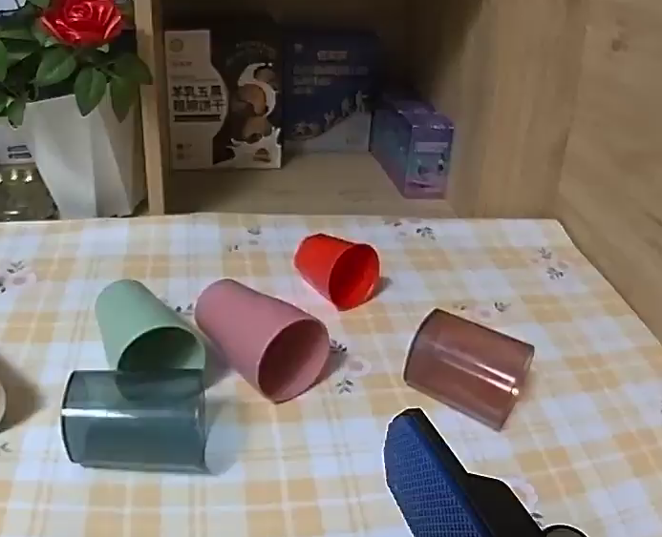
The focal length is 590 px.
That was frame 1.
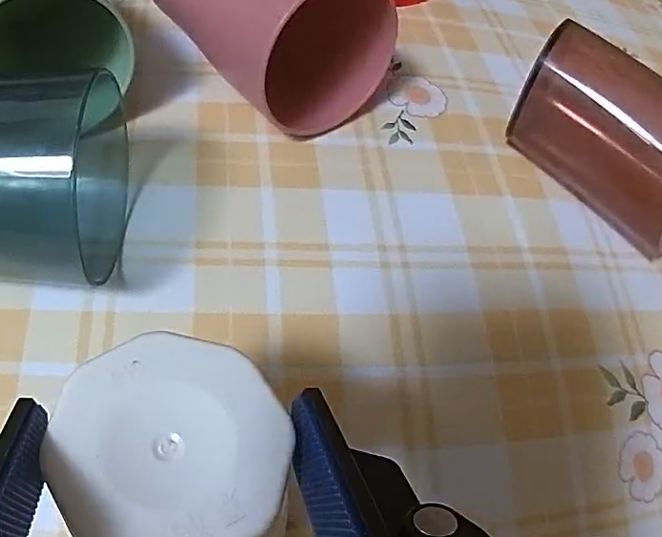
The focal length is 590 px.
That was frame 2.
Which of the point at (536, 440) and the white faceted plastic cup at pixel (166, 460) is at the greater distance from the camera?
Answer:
The point at (536, 440).
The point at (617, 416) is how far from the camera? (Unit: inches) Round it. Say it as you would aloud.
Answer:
Eight inches.
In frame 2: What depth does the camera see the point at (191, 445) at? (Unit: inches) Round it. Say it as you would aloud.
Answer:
Four inches.
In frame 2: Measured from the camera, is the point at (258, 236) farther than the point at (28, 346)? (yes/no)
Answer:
Yes.
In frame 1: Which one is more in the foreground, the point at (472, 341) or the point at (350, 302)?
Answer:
The point at (472, 341).
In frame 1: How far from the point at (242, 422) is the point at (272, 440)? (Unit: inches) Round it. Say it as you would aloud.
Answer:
One inch.
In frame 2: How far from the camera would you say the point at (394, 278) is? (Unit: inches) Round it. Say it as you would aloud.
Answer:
Eight inches.
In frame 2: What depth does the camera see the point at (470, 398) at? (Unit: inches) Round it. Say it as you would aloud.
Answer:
Eight inches.
